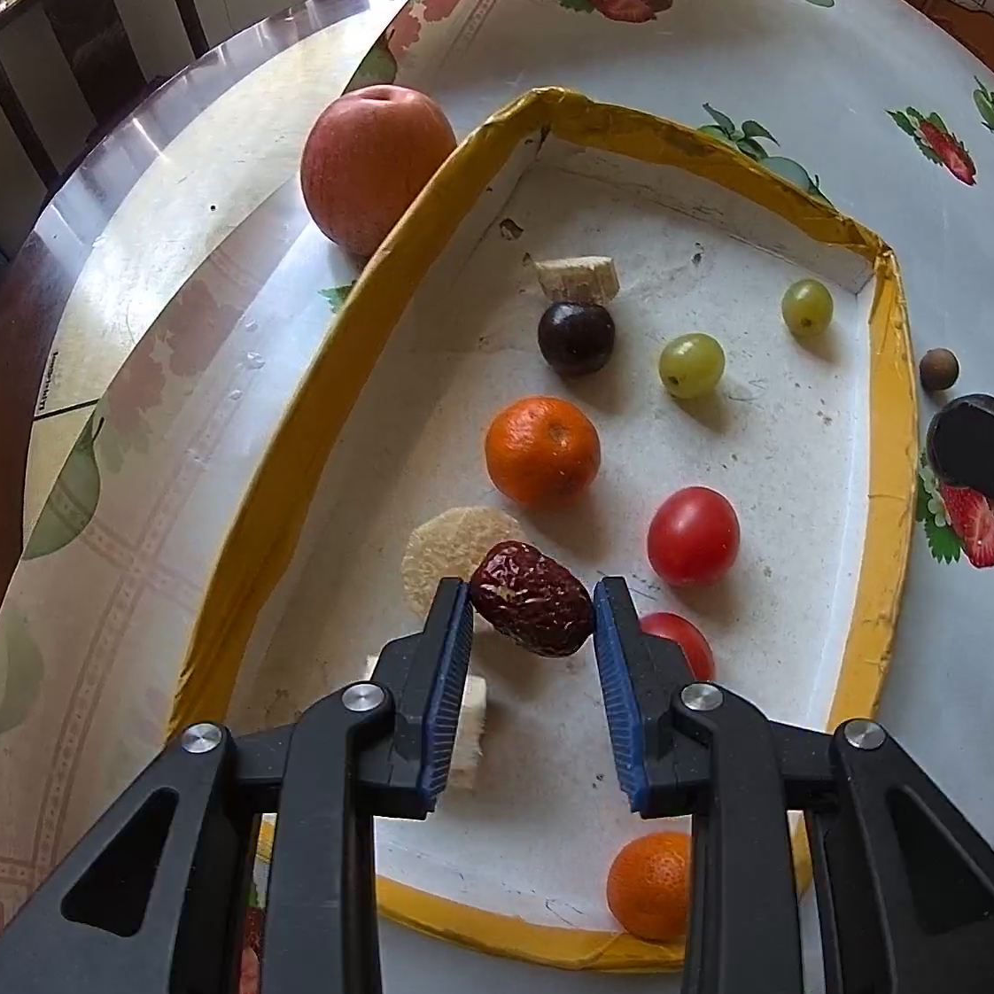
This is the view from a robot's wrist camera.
How does the red date at (x=524, y=594) compare with the yellow-rimmed white tray at (x=805, y=438) in distance from the camera? Answer farther or closer. Return JSON.
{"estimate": "closer"}
Horizontally in the image, is the red date at (x=524, y=594) on the left or the right of the yellow-rimmed white tray at (x=805, y=438)? Return JSON.
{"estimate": "left"}
To get the red apple at (x=377, y=142) to the red date at (x=524, y=594), which way does it have to go in the frame: down or up? Return JSON.
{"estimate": "down"}
In the photo, is the red apple at (x=377, y=142) further right or further left than the yellow-rimmed white tray at (x=805, y=438)? Return JSON.
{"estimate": "left"}
Should the yellow-rimmed white tray at (x=805, y=438) go down or up in the frame in order to reach the red date at (x=524, y=594)? Return JSON.
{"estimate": "down"}
Is a gripper opening of 0.8 cm too small to fit around the red date at (x=524, y=594)? Return JSON.
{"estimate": true}
To be at the red apple at (x=377, y=142), must the red date at (x=524, y=594) go farther from the camera or closer to it? Return JSON.
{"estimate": "farther"}
